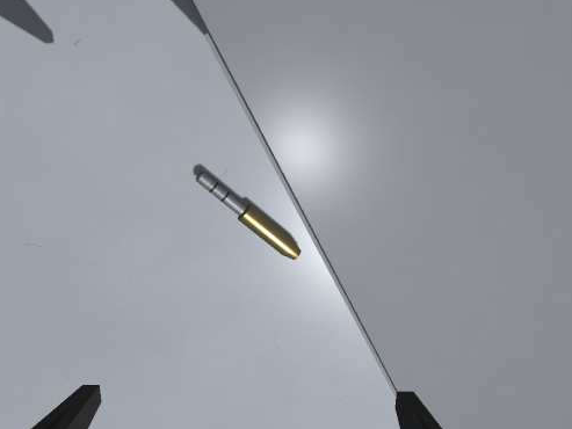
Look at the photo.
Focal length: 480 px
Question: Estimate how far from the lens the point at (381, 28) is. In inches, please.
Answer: Maybe 43.5 in.

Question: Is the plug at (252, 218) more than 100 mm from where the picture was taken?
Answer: Yes

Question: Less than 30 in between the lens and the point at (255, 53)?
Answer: No

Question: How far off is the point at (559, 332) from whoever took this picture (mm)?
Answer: It's 1455 mm away.

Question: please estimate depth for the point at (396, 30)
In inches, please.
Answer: 43.7 in or so.

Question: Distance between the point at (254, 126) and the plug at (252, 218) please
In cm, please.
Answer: 4.6 cm

